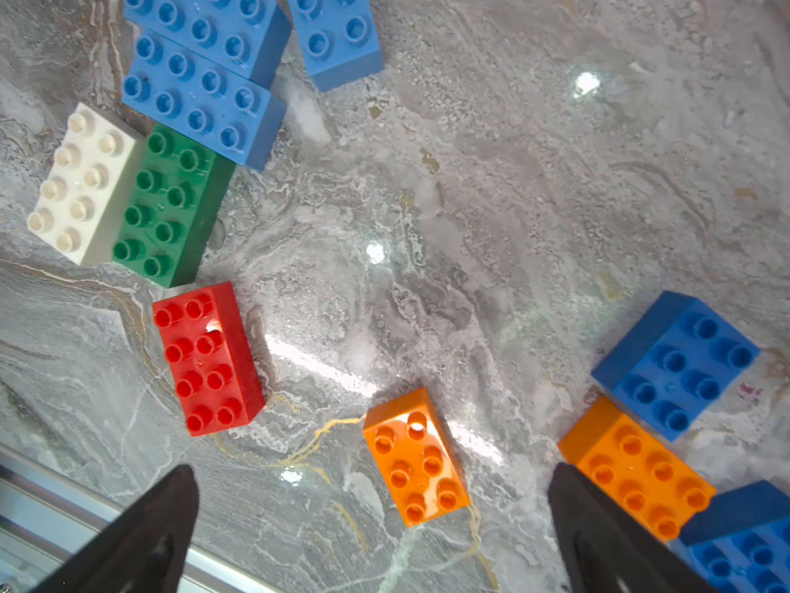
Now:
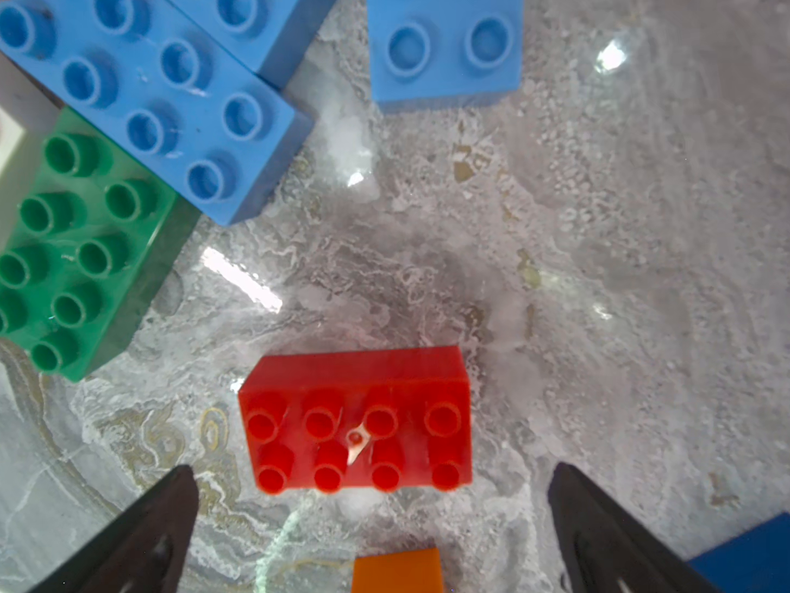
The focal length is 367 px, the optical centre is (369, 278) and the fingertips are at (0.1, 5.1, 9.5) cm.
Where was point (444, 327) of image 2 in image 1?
[387, 212]
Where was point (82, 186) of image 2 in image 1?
[166, 162]
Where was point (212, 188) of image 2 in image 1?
[233, 140]
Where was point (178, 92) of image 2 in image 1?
[211, 95]
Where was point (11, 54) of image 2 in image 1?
[129, 102]
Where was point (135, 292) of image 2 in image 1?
[197, 223]
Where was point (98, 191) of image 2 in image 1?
[175, 161]
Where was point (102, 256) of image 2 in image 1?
[180, 194]
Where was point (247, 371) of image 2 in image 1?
[271, 276]
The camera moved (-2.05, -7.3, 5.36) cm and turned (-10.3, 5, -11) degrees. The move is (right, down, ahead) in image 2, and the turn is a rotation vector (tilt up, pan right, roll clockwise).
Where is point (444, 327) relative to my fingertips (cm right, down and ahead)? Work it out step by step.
Match in image 1: (387, 212)
Lens distortion: small
Without the rotation = (387, 212) rotated by (10.3, -5, 11) degrees = (375, 143)
Parallax in y = 143 − 327 = -184 px
Pixels from centre = 143 − 278 = -135 px
Depth = (focal length × move down − pixels from centre × move ahead) / parallax = (367 × (-7.3) − (-135) × 5.36) / (-184) = (-2679.1 − (-723.6)) / (-184) = -1955.5 / (-184) = 10.6 cm
Right of the camera = (x − centre x) × depth / focal length = (444 − 369) × 10.6 / 367 = 2.2 cm
Down from the camera = (y − centre y) × depth / focal length = (327 − 278) × 10.6 / 367 = 1.4 cm
From the fingertips = (right, down, depth) − fingertips = (2.2, 1.4, 10.6) − (0.1, 5.1, 9.5) = (2.1, -3.7, 1.1) cm
Would the fingertips close on that exact spot? no
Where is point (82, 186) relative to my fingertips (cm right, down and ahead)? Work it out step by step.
Match in image 1: (166, 162)
Lens distortion: small
Without the rotation = (166, 162) rotated by (10.3, -5, 11) degrees = (138, 28)
Parallax in y = 28 − 186 = -158 px
Pixels from centre = 28 − 278 = -250 px
Depth = (focal length × move down − pixels from centre × move ahead) / parallax = (367 × (-7.3) − (-250) × 5.36) / (-158) = (-2679.1 − (-1340)) / (-158) = -1339.1 / (-158) = 8.5 cm
Right of the camera = (x − centre x) × depth / focal length = (82 − 369) × 8.5 / 367 = -6.6 cm
Down from the camera = (y − centre y) × depth / focal length = (186 − 278) × 8.5 / 367 = -2.1 cm
From the fingertips = (right, down, depth) − fingertips = (-6.6, -2.1, 8.5) − (0.1, 5.1, 9.5) = (-6.7, -7.2, -1.0) cm
Would the fingertips close on that exact spot? no
